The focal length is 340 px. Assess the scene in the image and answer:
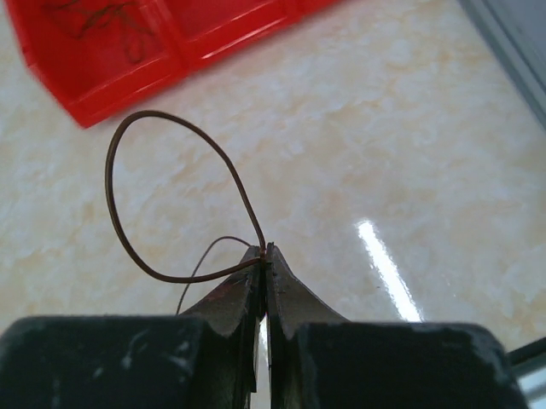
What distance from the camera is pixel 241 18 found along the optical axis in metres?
0.30

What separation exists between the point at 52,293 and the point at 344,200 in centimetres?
30.4

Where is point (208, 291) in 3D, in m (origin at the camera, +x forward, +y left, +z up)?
(0.315, 0.061, -0.080)

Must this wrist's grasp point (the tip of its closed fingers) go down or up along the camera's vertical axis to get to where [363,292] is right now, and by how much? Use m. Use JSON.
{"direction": "down", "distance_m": 0.056}

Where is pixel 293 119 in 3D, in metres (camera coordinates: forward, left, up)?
(0.331, -0.020, 0.087)

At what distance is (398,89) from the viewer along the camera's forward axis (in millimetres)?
324

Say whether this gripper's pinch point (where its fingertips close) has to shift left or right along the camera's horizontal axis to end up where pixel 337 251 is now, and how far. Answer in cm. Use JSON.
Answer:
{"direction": "right", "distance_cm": 6.3}

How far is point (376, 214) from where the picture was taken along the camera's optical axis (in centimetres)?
30.7

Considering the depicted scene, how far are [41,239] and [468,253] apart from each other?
0.42 m

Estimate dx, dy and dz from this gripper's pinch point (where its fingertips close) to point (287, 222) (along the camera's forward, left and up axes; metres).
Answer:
(0.167, -0.018, 0.006)

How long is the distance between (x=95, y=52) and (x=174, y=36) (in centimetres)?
12.8

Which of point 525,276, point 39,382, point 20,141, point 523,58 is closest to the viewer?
point 39,382

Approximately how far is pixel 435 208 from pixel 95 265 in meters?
0.33

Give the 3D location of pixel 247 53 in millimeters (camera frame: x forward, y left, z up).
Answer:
(349, 26, 162)

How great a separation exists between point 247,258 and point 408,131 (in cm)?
25.3

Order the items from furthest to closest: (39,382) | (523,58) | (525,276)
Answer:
(523,58) > (525,276) > (39,382)

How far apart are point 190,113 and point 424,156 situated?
0.770 feet

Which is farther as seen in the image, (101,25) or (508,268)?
(101,25)

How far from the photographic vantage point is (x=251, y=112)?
338mm

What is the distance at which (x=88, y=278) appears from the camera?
1.085 ft

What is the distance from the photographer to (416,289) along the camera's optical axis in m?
0.29

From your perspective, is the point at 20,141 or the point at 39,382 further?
the point at 20,141

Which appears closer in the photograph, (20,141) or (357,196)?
(357,196)

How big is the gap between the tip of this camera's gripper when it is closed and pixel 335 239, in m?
0.17

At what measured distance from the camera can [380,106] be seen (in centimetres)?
32.3

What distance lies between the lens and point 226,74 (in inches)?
13.69

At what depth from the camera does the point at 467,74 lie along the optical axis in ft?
1.04
